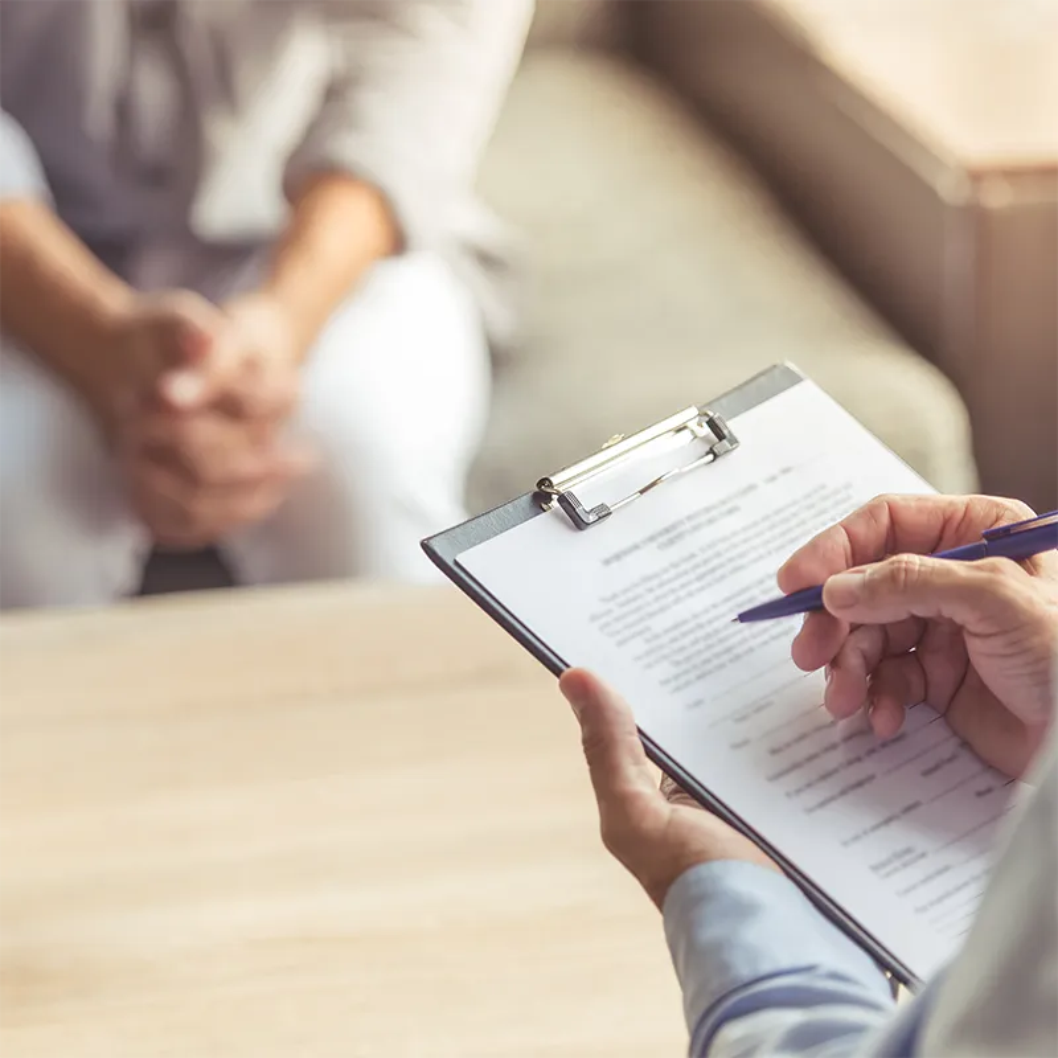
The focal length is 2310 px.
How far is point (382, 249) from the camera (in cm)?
187.2
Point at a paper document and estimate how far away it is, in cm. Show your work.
Location: (749, 677)
Opposite edges: (622, 471), (960, 936)
Apparent size = √((960 − 622)² + (936 − 471)²) = 575 px
Actual size ≈ 25.3 cm
Distance from the camera = focal length × actual size ÷ apparent size = 2310 × 25.3 ÷ 575 = 101.6 cm
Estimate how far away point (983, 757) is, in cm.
101.1
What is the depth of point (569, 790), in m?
1.28
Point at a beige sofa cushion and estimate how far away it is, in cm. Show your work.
Location: (669, 283)
Opposite edges: (487, 160), (971, 486)
Apparent size = √((971 − 487)² + (486 − 160)²) = 584 px
Actual size ≈ 52.9 cm
Distance from the camera = focal length × actual size ÷ apparent size = 2310 × 52.9 ÷ 584 = 209.2 cm
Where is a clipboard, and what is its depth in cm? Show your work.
Location: (591, 517)
Opposite edges: (586, 459), (893, 983)
Apparent size = √((893 − 586)² + (983 − 459)²) = 607 px
Actual size ≈ 27.5 cm
Distance from the camera = focal length × actual size ÷ apparent size = 2310 × 27.5 ÷ 607 = 104.7 cm
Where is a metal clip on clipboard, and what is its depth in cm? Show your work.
Location: (627, 450)
Opposite edges: (545, 505), (725, 421)
Apparent size = √((725 − 545)² + (505 − 421)²) = 199 px
Actual size ≈ 9.3 cm
Distance from the camera = focal length × actual size ÷ apparent size = 2310 × 9.3 ÷ 199 = 108.0 cm
